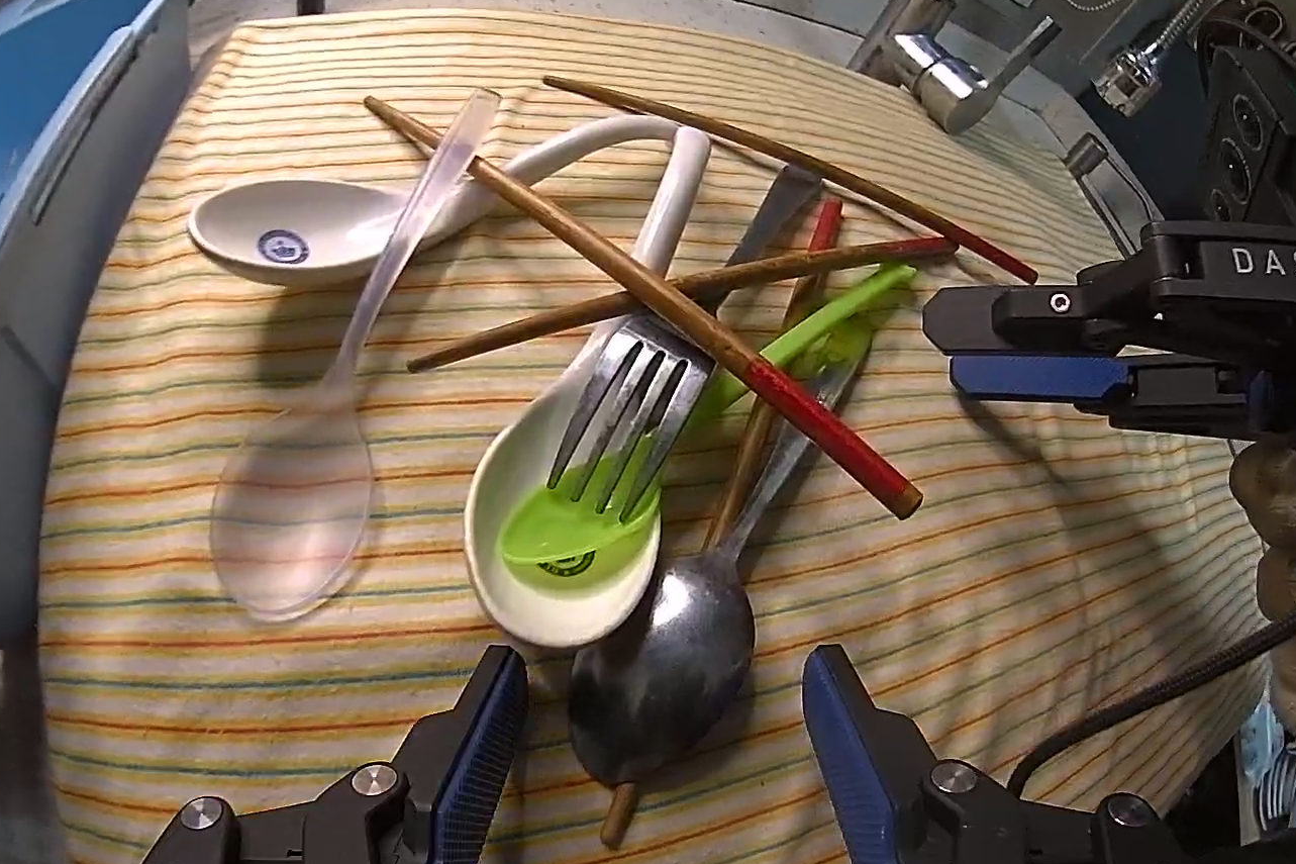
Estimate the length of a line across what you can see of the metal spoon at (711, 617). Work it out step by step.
Real span ≈ 2.5 cm
Opposite edges: (660, 572), (752, 654)
Apparent span = √((752 - 660)² + (654 - 572)²) = 123 px
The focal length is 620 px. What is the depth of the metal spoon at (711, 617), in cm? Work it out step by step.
Depth = focal length × real span / apparent span = 620 × 2.5 / 123 = 12.6 cm
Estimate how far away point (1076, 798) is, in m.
0.156
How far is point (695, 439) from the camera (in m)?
0.161
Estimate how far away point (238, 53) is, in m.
0.158
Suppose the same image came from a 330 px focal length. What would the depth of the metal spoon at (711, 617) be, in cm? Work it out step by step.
Depth = focal length × real span / apparent span = 330 × 2.5 / 123 = 6.7 cm
